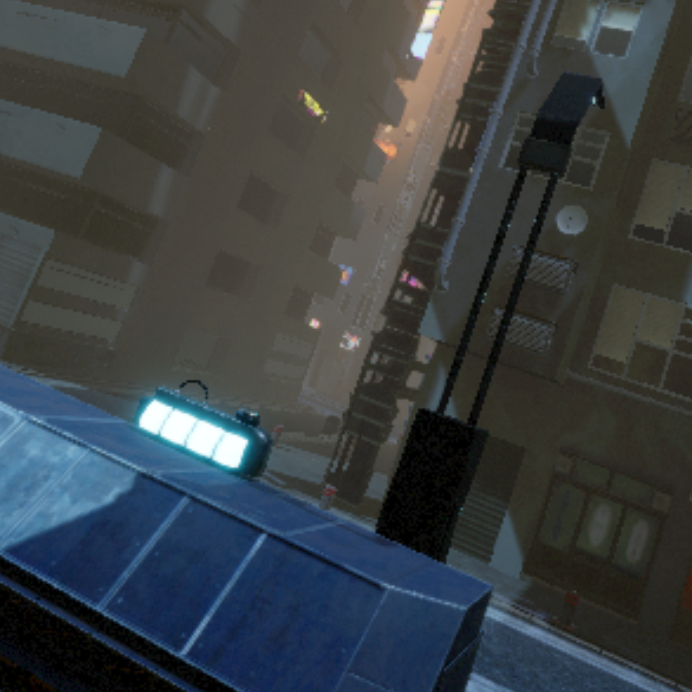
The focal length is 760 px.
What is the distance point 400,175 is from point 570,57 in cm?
3217

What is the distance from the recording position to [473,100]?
57.9 feet

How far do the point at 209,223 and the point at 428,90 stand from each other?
2652cm

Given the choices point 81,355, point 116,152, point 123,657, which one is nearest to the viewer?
point 123,657

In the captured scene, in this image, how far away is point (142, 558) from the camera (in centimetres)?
549

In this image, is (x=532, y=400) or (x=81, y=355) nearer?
(x=532, y=400)

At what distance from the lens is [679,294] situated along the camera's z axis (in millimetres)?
15303

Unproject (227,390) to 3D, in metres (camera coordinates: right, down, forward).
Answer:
(-4.42, 1.54, 30.68)

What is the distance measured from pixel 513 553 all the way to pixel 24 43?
19207 millimetres

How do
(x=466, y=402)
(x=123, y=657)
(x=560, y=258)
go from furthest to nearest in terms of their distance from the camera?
(x=466, y=402)
(x=560, y=258)
(x=123, y=657)

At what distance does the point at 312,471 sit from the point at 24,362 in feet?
26.8

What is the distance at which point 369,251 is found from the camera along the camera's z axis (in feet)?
155

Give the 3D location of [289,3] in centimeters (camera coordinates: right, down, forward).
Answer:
(-194, -1198, 2534)

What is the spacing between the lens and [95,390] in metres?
21.2

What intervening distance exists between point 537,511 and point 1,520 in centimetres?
1218

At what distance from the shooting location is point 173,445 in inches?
279

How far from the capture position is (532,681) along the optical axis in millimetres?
10574

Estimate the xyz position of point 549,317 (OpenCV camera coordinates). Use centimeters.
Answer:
(411, -61, 1483)

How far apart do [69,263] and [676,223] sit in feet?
51.5

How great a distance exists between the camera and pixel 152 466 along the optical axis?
6.15m

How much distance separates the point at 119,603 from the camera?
17.4 ft

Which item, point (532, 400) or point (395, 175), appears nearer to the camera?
point (532, 400)

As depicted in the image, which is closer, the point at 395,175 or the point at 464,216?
the point at 464,216
